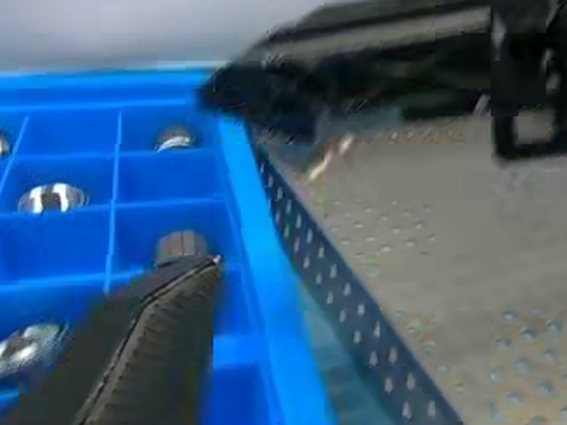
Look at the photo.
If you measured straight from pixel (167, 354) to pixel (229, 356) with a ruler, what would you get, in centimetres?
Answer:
21.9
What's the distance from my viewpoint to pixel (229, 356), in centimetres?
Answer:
29.8
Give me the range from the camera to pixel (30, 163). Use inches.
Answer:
13.6
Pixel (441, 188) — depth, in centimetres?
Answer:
42.3
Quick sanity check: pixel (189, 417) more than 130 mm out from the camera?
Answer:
no
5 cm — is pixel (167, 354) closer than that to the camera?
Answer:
no
